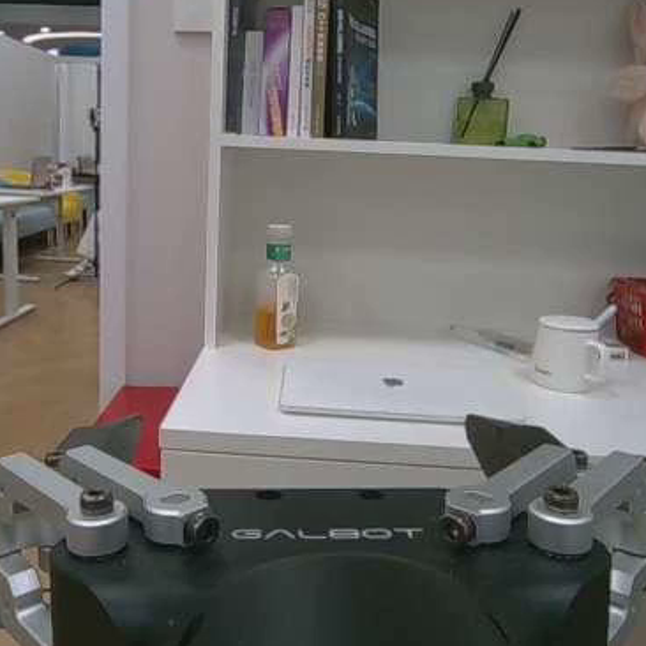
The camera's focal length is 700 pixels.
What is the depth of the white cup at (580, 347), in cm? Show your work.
Real span ≈ 10.4 cm
Endpoints: (580, 318), (580, 390)
Span in the image = 390 - 318 = 72 px
Distance = focal length * real span / span in the image = 700 * 10.4 / 72 = 101.1 cm
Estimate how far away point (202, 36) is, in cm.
129.1
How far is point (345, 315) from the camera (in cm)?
135.5
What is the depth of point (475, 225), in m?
1.312
